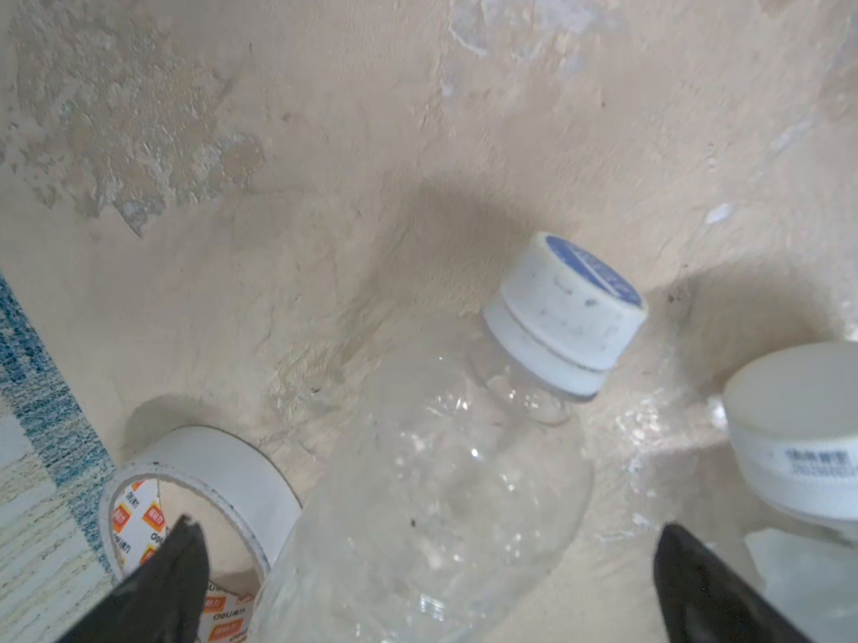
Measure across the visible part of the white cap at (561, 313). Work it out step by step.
Physical size ≈ 2.9 cm
Opposite edges: (505, 277), (621, 353)
Size in the image = √((621 - 505)² + (353 - 277)²) = 139 px
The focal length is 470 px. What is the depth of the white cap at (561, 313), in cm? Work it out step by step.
Depth = focal length × physical size / size in the image = 470 × 2.9 / 139 = 9.8 cm
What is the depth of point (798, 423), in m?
0.100
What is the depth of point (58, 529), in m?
0.262
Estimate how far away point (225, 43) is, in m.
0.156
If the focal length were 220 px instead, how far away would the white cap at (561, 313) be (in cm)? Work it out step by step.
Depth = focal length × physical size / size in the image = 220 × 2.9 / 139 = 4.6 cm
